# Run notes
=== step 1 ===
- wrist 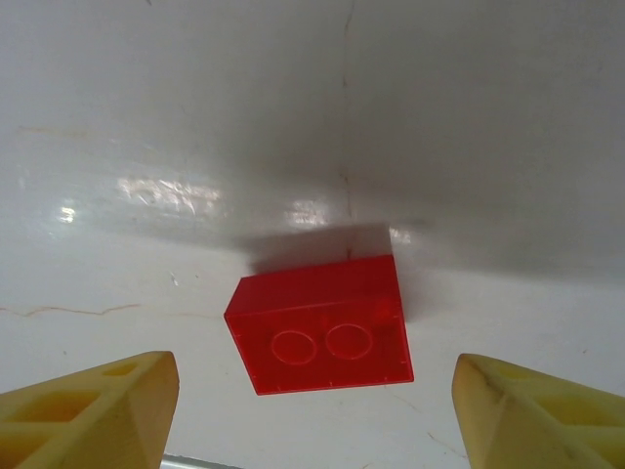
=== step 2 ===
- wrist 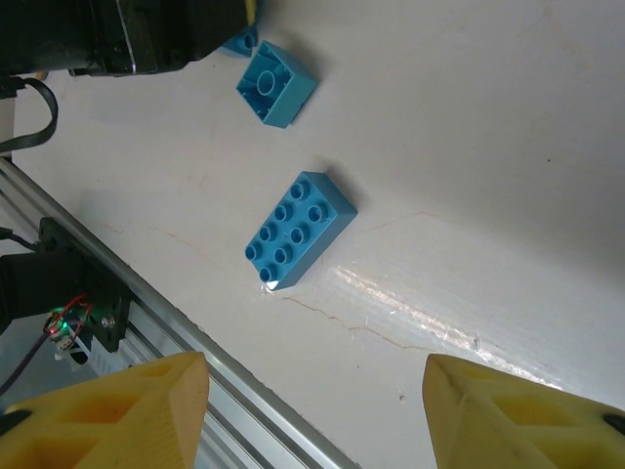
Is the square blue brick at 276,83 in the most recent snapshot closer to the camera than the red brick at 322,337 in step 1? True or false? False.
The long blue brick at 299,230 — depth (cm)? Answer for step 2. 19.6 cm.
